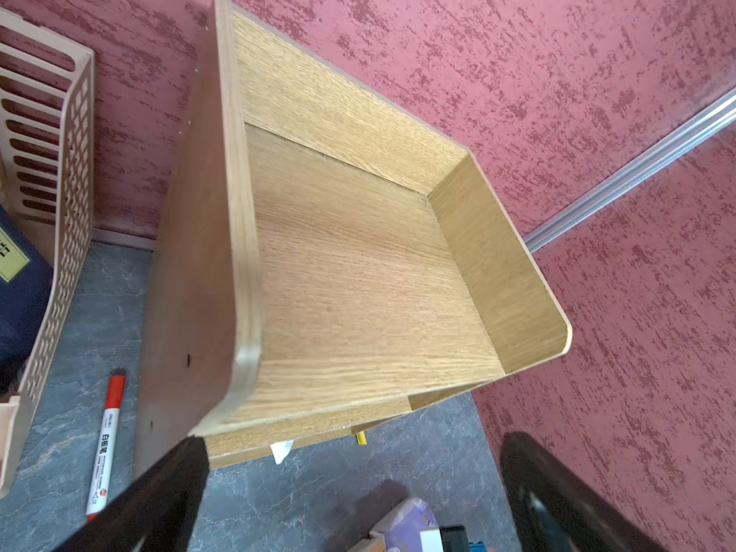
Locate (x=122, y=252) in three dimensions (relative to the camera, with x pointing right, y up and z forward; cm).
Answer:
(-38.9, 3.5, 47.2)

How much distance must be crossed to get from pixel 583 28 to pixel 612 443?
688mm

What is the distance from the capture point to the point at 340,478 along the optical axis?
508 millimetres

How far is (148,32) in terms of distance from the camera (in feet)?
0.996

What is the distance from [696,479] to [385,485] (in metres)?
0.528

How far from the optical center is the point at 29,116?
1.024 ft

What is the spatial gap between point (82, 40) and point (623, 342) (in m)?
0.949

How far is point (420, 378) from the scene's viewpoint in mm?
265

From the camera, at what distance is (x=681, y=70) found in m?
0.499

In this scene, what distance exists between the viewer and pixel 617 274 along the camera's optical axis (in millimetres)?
679

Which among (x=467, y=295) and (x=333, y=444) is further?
(x=333, y=444)

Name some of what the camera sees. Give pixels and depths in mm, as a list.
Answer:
- red-capped marker (105, 439): 349 mm

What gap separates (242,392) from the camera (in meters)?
0.114

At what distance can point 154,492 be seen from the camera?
0.069 meters

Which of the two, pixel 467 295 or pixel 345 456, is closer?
pixel 467 295

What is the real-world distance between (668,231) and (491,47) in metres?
0.521

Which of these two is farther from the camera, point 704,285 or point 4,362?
point 704,285

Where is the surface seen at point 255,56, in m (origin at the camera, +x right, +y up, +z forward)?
(-0.093, 0.168, 0.248)
